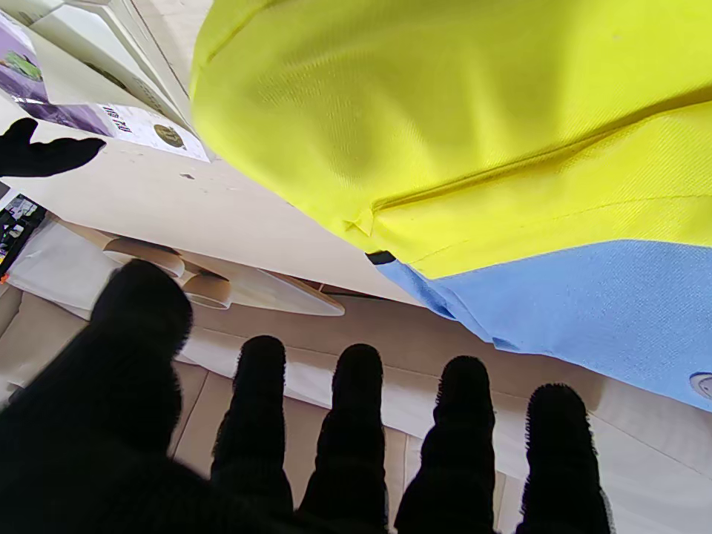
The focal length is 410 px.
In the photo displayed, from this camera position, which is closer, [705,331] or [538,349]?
[705,331]

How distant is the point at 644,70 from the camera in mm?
128

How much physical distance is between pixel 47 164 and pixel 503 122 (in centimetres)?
37.7

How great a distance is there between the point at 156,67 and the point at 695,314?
0.356 m

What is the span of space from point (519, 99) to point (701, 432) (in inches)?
20.60

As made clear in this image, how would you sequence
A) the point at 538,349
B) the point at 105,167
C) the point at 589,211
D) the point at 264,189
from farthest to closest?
1. the point at 105,167
2. the point at 264,189
3. the point at 538,349
4. the point at 589,211

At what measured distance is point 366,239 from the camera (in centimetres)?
27.3

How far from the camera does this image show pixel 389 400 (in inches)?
22.91

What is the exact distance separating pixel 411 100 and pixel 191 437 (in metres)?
0.660

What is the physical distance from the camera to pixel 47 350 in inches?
33.24

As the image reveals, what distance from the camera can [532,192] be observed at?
0.594 feet

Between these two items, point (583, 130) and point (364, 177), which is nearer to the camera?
point (583, 130)

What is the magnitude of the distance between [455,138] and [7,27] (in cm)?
36.6

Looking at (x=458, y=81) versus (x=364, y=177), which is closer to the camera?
(x=458, y=81)

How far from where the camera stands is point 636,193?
0.530 ft

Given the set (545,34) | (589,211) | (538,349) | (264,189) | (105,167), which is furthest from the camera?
(105,167)

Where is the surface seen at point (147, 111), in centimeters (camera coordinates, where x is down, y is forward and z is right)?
(-13.4, 35.0, -18.0)

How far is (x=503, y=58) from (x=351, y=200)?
0.111 meters

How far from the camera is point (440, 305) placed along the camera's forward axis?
0.328 metres

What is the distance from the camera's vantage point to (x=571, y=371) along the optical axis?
0.517 meters

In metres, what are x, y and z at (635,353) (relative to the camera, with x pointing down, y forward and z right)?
(0.047, 0.220, 0.153)

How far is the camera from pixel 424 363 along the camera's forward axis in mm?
568

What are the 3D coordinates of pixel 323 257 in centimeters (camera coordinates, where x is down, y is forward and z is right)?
(-1.2, 52.3, -4.2)
